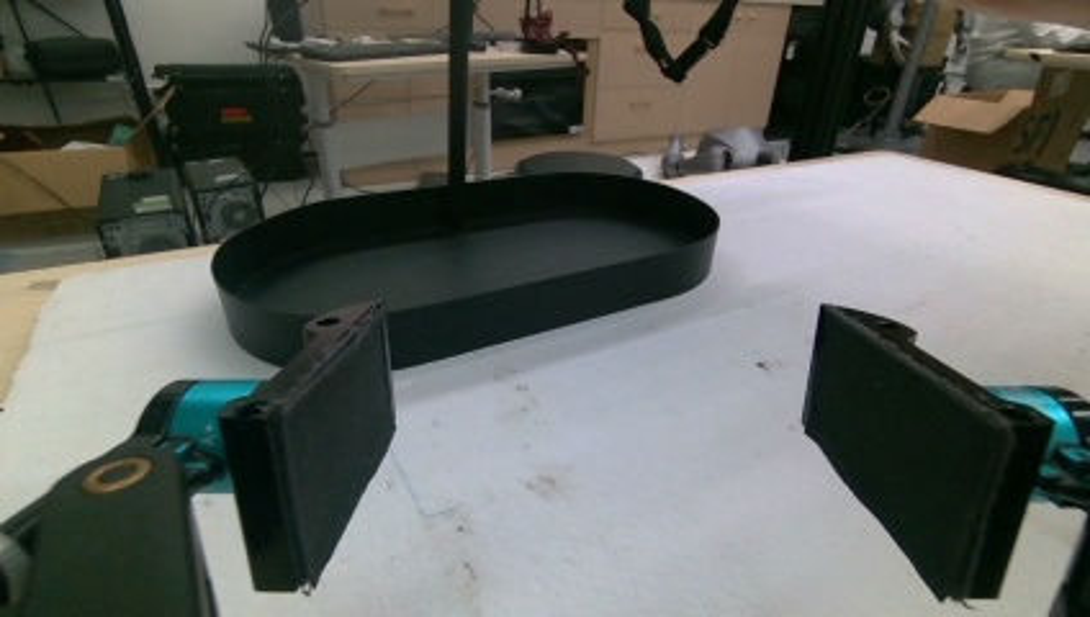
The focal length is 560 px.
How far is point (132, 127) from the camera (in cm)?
213.5
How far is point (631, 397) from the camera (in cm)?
24.9
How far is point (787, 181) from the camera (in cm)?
56.4
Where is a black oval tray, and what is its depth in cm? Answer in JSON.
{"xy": [497, 260], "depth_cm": 36.6}
